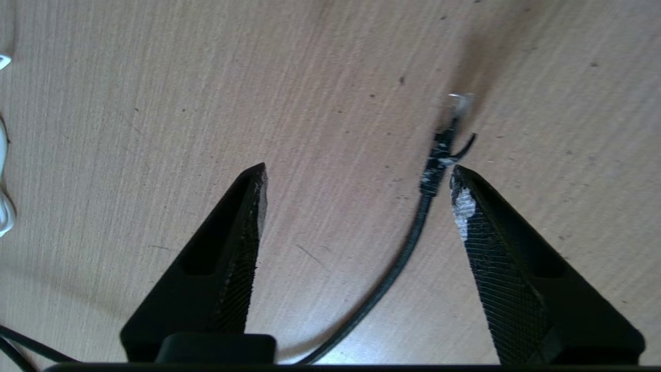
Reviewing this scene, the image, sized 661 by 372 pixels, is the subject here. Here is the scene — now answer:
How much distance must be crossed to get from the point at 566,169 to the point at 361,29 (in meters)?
0.107

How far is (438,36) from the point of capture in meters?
0.135

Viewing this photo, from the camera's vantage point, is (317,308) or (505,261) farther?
(317,308)

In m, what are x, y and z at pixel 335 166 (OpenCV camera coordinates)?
(0.003, -0.012, 0.165)

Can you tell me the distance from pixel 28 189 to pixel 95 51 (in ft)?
0.376

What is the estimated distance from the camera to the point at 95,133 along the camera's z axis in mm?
192

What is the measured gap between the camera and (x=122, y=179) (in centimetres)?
20.0

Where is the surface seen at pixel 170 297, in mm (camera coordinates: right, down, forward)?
(-32, 22, 68)

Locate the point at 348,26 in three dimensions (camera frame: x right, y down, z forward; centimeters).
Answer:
(0.8, -7.0, 14.1)

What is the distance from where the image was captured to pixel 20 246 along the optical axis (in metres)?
0.242

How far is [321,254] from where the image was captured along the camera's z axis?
18.5 centimetres

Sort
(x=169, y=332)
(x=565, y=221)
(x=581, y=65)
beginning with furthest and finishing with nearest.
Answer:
1. (x=565, y=221)
2. (x=581, y=65)
3. (x=169, y=332)

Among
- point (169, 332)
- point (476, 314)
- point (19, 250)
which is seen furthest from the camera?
point (19, 250)

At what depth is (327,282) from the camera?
19.1 centimetres

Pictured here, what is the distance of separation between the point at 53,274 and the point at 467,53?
0.306 meters

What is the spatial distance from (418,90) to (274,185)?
0.279ft

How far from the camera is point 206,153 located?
180 mm

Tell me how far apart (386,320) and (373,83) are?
0.426ft

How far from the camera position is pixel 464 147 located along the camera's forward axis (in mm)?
150

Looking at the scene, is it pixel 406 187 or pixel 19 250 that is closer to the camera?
pixel 406 187

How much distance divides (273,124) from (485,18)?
101mm

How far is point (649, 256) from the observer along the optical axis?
0.151m

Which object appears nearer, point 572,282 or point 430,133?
point 572,282
